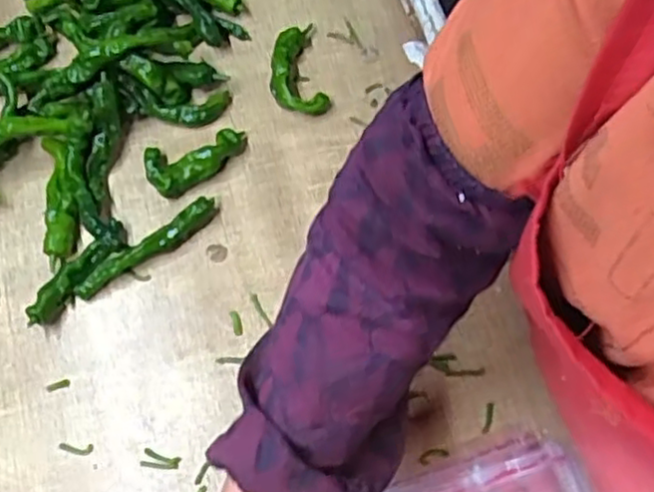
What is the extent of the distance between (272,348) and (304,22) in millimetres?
408

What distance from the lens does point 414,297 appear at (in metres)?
0.374

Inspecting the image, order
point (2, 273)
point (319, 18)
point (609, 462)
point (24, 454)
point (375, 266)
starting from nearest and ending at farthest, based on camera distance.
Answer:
1. point (375, 266)
2. point (609, 462)
3. point (24, 454)
4. point (2, 273)
5. point (319, 18)

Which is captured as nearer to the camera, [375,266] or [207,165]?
[375,266]

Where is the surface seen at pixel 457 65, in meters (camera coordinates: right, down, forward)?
(0.060, -0.083, 0.323)

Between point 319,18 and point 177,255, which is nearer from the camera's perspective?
point 177,255

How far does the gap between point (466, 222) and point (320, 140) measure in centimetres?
33.8

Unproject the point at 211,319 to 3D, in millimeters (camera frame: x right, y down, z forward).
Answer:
(-99, 63, 600)

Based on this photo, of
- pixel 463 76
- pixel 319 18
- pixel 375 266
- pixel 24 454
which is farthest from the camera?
pixel 319 18

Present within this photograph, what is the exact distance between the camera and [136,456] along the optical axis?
1.829 feet

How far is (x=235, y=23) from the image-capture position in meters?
0.701

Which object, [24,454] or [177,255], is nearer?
[24,454]

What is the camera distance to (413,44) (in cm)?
69.5

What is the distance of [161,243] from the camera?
609 millimetres

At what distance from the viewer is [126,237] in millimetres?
625

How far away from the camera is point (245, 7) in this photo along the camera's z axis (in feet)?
2.326

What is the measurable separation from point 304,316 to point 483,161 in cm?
13.2

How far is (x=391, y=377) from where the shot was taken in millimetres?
392

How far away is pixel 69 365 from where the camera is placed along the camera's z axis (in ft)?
1.918

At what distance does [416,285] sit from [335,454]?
116 millimetres

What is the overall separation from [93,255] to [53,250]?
0.036 meters

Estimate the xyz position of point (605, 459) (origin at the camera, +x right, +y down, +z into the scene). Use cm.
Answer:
(16.8, 12.9, 42.1)

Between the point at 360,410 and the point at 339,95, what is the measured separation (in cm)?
37.2
